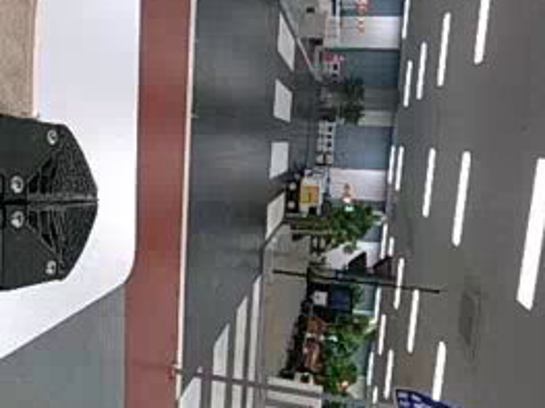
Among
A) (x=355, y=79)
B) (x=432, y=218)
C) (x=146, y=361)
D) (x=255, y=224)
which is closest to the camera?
(x=146, y=361)

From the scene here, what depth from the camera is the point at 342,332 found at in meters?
13.149

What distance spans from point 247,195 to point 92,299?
190.72 inches

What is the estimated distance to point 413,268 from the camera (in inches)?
370.97

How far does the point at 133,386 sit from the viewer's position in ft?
8.628

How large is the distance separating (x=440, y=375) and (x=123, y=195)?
22.446 feet

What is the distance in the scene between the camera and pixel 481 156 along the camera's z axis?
18.311 feet

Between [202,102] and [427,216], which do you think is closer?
[202,102]

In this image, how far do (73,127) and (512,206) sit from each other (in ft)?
15.518

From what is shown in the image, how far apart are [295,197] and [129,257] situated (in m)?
8.618

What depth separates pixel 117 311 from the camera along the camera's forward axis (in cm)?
228.8

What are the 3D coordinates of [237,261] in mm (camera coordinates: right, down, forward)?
(-402, 646, 5018)

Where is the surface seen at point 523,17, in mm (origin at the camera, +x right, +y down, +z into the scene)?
(2496, -1866, 4587)

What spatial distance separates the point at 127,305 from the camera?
245.9 cm

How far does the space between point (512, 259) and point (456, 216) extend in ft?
6.879

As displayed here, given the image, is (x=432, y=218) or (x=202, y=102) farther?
(x=432, y=218)

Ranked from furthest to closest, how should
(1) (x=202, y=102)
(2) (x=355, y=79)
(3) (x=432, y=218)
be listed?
(2) (x=355, y=79), (3) (x=432, y=218), (1) (x=202, y=102)

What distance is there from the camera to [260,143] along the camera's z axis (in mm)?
5843

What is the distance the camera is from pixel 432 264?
25.718ft

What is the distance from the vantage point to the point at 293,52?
8019 millimetres

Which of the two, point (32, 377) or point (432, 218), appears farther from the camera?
point (432, 218)

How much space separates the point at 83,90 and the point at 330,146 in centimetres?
1403.2

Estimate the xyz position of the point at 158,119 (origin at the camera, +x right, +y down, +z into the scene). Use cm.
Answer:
(-67.6, -50.2, 261.8)
